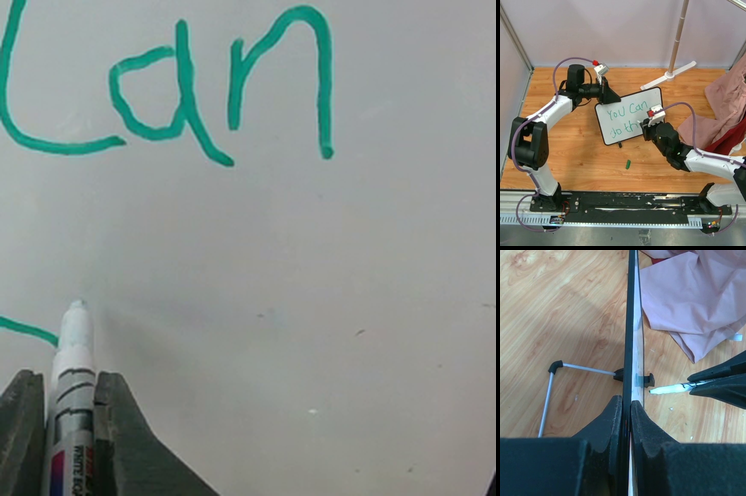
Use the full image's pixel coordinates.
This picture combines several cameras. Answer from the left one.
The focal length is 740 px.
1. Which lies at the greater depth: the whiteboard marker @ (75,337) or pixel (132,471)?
That's the whiteboard marker @ (75,337).
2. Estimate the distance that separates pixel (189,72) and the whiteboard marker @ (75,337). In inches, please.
About 2.9 in apart.
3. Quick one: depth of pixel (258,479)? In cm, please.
About 25.0 cm from the camera.
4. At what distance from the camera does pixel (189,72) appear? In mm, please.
Somewhere near 190 mm.
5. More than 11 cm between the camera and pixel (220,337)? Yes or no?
Yes
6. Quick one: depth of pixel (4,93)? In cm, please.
The camera is 18.8 cm from pixel (4,93).
